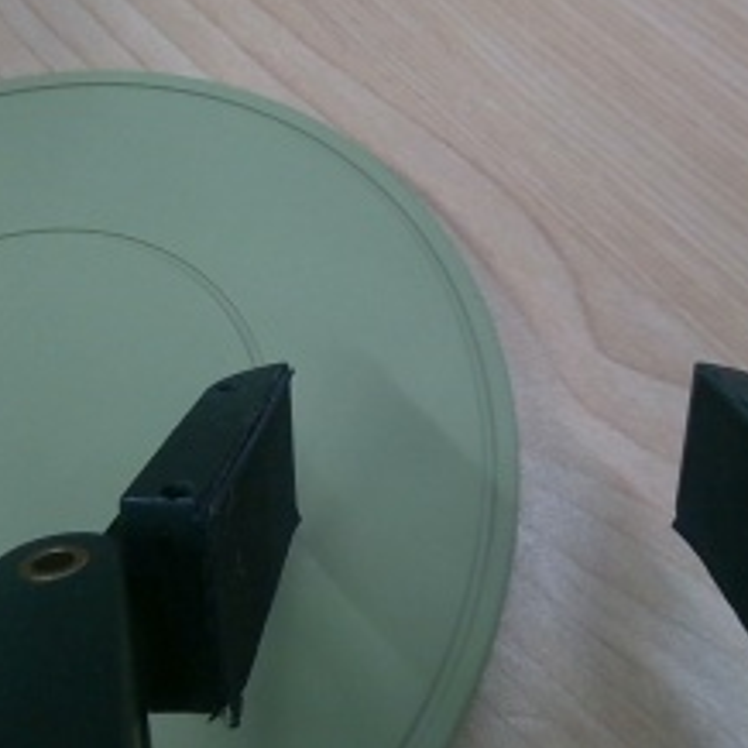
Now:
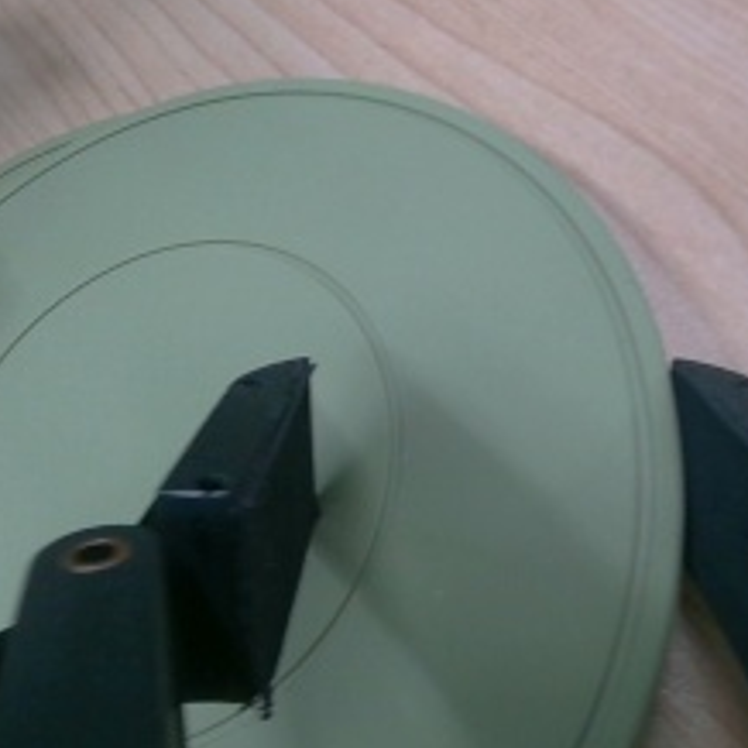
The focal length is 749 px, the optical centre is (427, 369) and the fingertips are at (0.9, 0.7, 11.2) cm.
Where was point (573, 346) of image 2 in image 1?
[428, 353]
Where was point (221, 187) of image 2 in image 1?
[84, 178]
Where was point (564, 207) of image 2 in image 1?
[418, 225]
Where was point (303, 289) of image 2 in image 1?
[174, 288]
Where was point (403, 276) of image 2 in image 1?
[273, 280]
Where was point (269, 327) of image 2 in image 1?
[143, 321]
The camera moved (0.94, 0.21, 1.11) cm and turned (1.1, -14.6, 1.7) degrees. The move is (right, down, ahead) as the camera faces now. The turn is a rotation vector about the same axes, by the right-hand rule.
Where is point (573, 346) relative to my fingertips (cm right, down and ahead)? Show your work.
In image 1: (428, 353)
Lens distortion: small
With the camera's turn undone = (428, 353) rotated by (-1.1, 14.6, -1.7) degrees = (623, 364)
Shift in x = 623 - 573 = 50 px
Pixels from centre = 623 - 427 = 196 px
Depth = (focal length * move right - pixels from centre * move ahead) / shift = (749 * 0.94 - 196 * 1.11) / 50 = (704.06 - 217.56) / 50 = 486.5 / 50 = 9.7 cm
Right of the camera = (x - centre x) * depth / focal length = (573 - 427) * 9.7 / 749 = 1.9 cm
Down from the camera = (y - centre y) * depth / focal length = (346 - 369) * 9.7 / 749 = -0.3 cm
From the fingertips = (right, down, depth) - fingertips = (1.9, -0.3, 9.7) - (0.9, 0.7, 11.2) = (1.0, -1.0, -1.5) cm
Between the fingers? maybe
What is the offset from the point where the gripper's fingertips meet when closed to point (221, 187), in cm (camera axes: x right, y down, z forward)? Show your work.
In image 1: (84, 178)
Lens distortion: small
With the camera's turn undone = (84, 178) rotated by (-1.1, 14.6, -1.7) degrees = (291, 214)
Shift in x = 291 - 221 = 70 px
Pixels from centre = 291 - 427 = -136 px
Depth = (focal length * move right - pixels from centre * move ahead) / shift = (749 * 0.94 - (-136) * 1.11) / 70 = (704.06 - (-150.96)) / 70 = 855.02 / 70 = 12.2 cm
Right of the camera = (x - centre x) * depth / focal length = (221 - 427) * 12.2 / 749 = -3.4 cm
Down from the camera = (y - centre y) * depth / focal length = (187 - 369) * 12.2 / 749 = -3.0 cm
From the fingertips = (right, down, depth) - fingertips = (-3.4, -3.0, 12.2) - (0.9, 0.7, 11.2) = (-4.3, -3.7, 1.0) cm
Between the fingers? no
